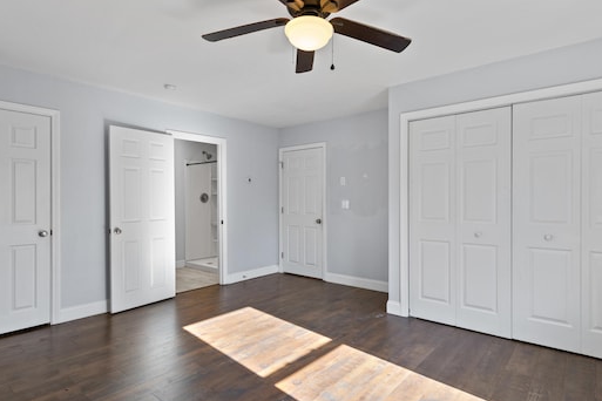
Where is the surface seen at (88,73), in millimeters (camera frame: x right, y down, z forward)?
(-2044, -1221, 3431)

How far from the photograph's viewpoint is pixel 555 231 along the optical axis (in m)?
2.96

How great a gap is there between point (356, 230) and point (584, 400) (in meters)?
3.17

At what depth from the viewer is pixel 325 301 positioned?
429 cm

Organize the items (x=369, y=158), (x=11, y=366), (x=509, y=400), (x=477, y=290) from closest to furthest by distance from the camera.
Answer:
(x=509, y=400) → (x=11, y=366) → (x=477, y=290) → (x=369, y=158)

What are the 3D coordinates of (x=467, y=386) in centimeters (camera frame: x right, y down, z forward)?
(110, 123, 234)

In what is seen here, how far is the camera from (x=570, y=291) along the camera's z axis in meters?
2.88

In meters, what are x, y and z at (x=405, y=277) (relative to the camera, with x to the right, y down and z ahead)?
(1.10, 0.81, 3.75)

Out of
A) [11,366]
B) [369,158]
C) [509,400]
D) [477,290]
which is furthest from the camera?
[369,158]

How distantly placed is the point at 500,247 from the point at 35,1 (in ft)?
12.9

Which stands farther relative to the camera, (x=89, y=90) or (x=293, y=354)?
(x=89, y=90)

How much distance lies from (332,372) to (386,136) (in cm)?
322

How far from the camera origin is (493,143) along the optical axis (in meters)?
3.25

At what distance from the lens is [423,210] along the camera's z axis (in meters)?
3.65

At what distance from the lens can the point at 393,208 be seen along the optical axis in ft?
12.6

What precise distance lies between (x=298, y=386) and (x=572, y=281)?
91.6 inches

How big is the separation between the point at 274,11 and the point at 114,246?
2948mm

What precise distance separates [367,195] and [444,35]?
2.54 m

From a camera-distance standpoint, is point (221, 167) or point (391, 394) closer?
point (391, 394)

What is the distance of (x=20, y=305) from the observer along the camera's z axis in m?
3.26

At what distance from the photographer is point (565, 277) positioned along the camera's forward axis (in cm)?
291

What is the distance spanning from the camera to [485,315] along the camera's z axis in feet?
10.8
